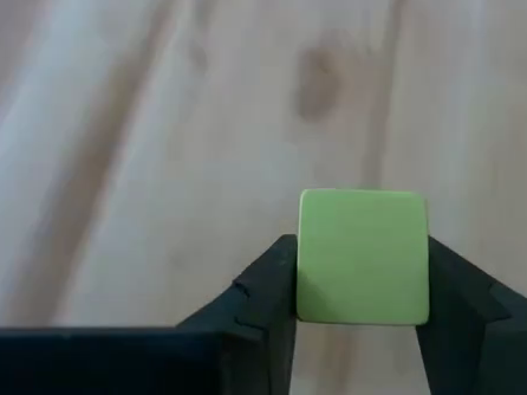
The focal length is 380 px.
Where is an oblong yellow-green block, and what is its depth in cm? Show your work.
Pixel: (362, 283)
Edges: (362, 323), (365, 191)
Size in the image = sqrt((365 - 362)^2 + (323 - 191)^2) = 132 px
Real size: about 3.0 cm
Distance = focal length * real size / size in the image = 380 * 3.0 / 132 = 8.6 cm
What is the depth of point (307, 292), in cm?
8.6
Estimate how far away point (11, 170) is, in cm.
13.1
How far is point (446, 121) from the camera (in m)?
0.167
